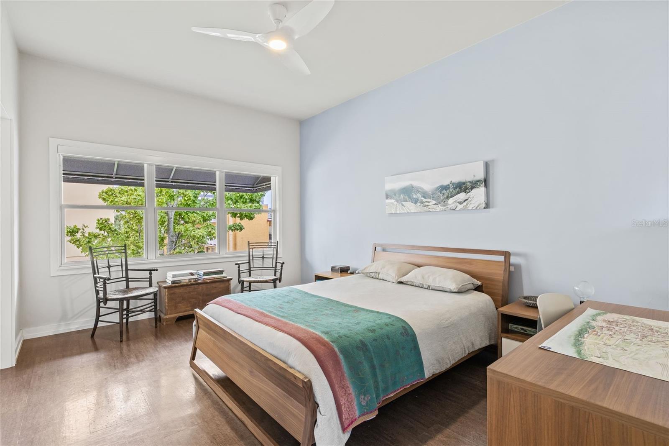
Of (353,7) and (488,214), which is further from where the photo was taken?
(488,214)

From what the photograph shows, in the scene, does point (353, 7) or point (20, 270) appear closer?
point (353, 7)

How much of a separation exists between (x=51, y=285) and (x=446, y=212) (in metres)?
4.34

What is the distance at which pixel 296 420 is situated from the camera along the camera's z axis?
168cm

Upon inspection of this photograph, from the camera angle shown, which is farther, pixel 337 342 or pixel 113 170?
pixel 113 170

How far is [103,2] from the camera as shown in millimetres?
2645

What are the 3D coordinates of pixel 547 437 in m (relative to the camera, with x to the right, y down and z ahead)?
(0.67, 0.67, 1.06)

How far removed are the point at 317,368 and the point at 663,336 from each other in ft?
5.20

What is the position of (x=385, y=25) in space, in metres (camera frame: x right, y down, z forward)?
(0.45, -1.73, 2.96)

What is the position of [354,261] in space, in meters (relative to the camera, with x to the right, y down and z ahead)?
(0.28, 0.54, 4.72)

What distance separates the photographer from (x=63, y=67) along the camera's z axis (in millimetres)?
3682

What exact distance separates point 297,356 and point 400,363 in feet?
2.11

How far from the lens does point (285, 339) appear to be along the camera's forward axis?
190cm

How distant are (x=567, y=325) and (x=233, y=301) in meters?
2.25

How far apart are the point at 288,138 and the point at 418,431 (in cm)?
465

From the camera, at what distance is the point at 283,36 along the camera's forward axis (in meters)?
2.59

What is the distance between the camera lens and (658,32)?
2311 mm

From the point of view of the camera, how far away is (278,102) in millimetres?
4828

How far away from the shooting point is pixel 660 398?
0.99 metres

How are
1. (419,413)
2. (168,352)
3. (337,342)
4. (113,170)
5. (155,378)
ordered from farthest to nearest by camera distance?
(113,170)
(168,352)
(155,378)
(419,413)
(337,342)

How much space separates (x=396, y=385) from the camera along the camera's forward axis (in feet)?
6.35

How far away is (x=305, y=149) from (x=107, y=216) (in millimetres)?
2969

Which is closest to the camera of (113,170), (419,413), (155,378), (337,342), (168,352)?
(337,342)
